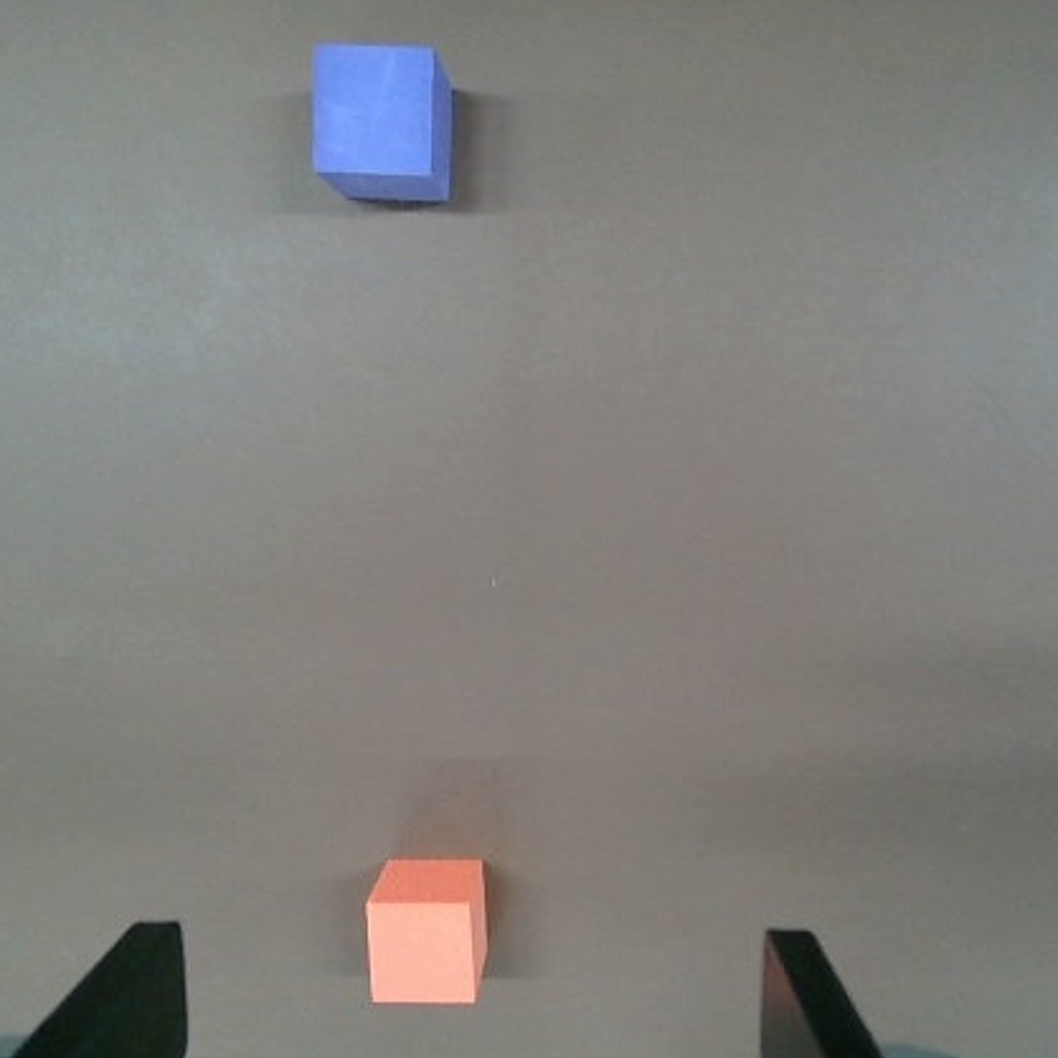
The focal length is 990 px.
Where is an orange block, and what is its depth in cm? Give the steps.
Position in the image: (424, 909)
Edge pixels: (426, 861), (426, 1003)
Apparent size = 1003 − 861 = 142 px
True size ≈ 8.1 cm
Depth = focal length × true size / apparent size = 990 × 8.1 / 142 = 56.5 cm
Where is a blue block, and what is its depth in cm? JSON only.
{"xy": [379, 92], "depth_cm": 48.0}
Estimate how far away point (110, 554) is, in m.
0.590
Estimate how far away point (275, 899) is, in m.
0.625
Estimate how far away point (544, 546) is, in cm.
57.8
